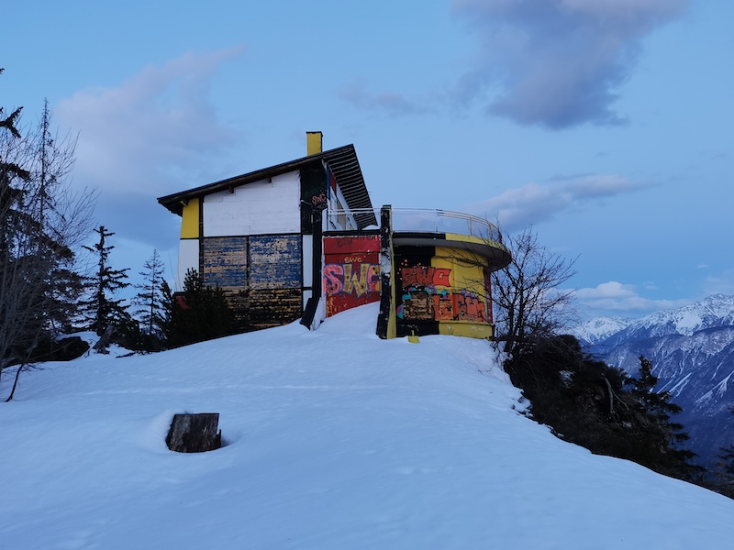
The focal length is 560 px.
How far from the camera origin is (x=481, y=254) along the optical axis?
25.5 metres

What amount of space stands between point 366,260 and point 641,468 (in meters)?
15.3

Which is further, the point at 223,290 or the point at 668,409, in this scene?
the point at 668,409

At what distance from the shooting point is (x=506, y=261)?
26781 millimetres

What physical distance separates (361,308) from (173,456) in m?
13.7

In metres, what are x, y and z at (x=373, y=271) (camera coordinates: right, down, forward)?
(0.27, -0.13, 22.50)

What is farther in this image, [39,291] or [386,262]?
[386,262]

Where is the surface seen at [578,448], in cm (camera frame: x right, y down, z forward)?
(365, 300, 976)

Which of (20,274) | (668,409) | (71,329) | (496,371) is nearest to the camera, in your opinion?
(20,274)

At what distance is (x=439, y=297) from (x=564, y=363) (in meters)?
5.67

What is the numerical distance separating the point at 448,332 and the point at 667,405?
15.2 metres

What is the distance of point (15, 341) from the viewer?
44.8ft

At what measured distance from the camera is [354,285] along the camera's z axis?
22.6 meters

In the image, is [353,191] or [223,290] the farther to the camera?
[353,191]

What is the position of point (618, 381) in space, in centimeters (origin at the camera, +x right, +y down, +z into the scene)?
(1028, 436, 2306)

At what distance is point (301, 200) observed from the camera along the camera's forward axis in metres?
24.5

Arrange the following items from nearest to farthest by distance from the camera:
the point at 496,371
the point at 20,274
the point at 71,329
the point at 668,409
the point at 20,274, the point at 496,371, the point at 71,329, the point at 668,409

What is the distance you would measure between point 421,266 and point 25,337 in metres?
14.6

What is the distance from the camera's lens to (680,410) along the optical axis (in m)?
30.4

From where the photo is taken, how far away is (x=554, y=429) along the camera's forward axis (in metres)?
14.9

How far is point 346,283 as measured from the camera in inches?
891

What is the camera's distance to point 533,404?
56.3 feet

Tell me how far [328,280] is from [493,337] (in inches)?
291
